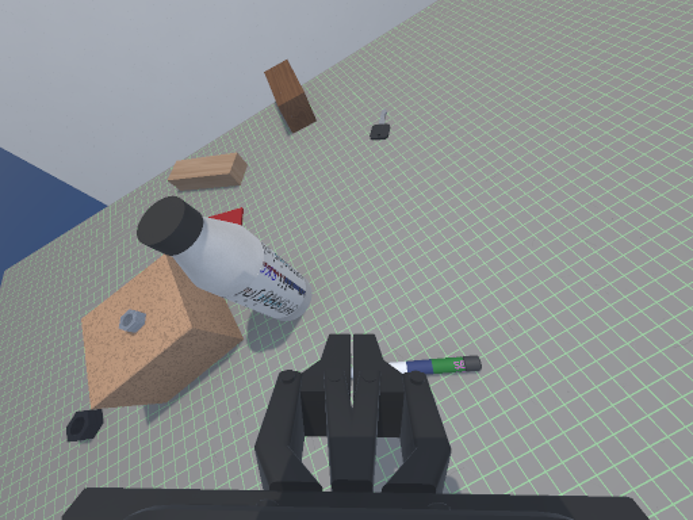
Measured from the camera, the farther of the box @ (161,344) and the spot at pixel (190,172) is the spot at pixel (190,172).
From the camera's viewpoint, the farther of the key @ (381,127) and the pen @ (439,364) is the key.
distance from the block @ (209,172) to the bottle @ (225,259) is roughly 24.9 centimetres
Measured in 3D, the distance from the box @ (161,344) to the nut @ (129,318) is 4.3 centimetres.
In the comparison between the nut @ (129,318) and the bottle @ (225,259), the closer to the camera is the bottle.
